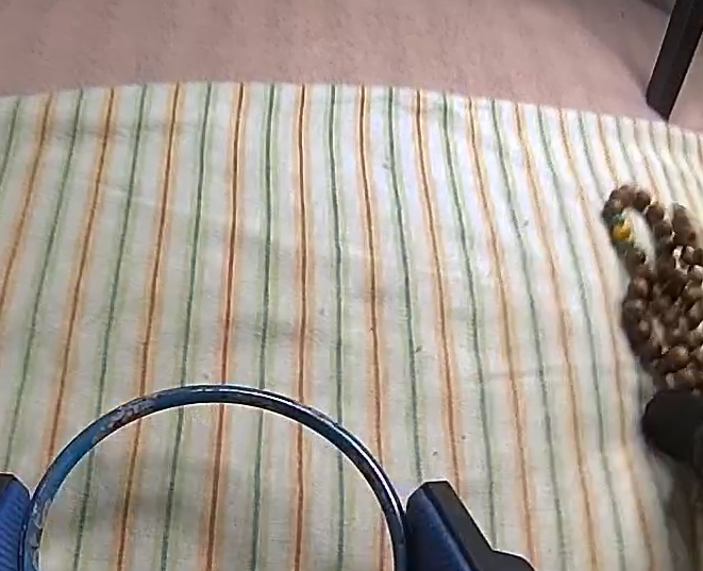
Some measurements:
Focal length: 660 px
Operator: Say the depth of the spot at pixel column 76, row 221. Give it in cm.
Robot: 15.6 cm.
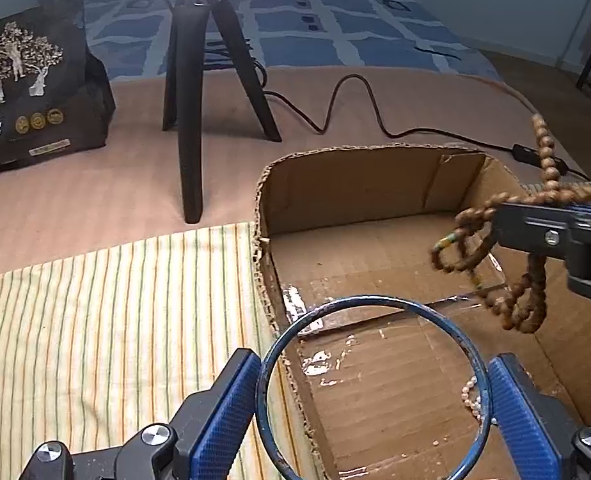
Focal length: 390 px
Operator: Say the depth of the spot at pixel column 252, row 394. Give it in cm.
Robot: 10.8 cm.
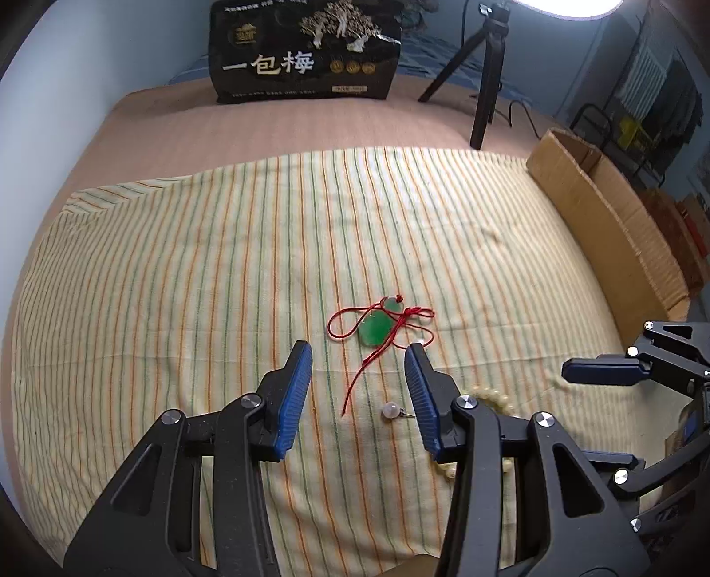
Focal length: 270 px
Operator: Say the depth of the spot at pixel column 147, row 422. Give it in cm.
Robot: 10.1 cm.
